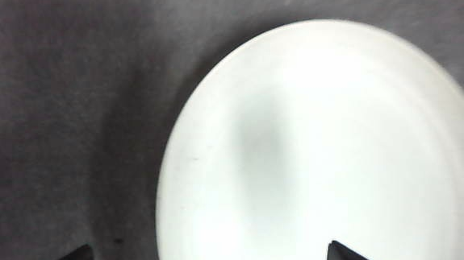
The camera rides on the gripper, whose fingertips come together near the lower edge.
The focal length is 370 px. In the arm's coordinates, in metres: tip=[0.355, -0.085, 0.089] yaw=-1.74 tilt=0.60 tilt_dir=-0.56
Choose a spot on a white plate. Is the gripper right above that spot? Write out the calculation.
White plate: at (321, 134)
Where the gripper would land: (186, 248)
Error right in the picture ≈ 0.082 m
Error up in the picture ≈ 0.064 m
Picture right, in the arm's axes = (cos(yaw), sin(yaw)) = (cos(-1.74), sin(-1.74)) = (-0.168, -0.986)
Picture up, in the arm's axes = (-sin(yaw), cos(yaw)) = (0.986, -0.168)
Move = error right * picture right + error up * picture up = 0.082 * (-0.168, -0.986) + 0.064 * (0.986, -0.168) = (0.049, -0.092) m
Target = tip + move = (0.355, -0.085) + (0.049, -0.092) = (0.404, -0.177) m
Distance to move = sqrt(0.049^2 + (-0.092)^2) = 0.104 m
Lined up (within 0.02 m)? 0.104 >= 0.02, so no
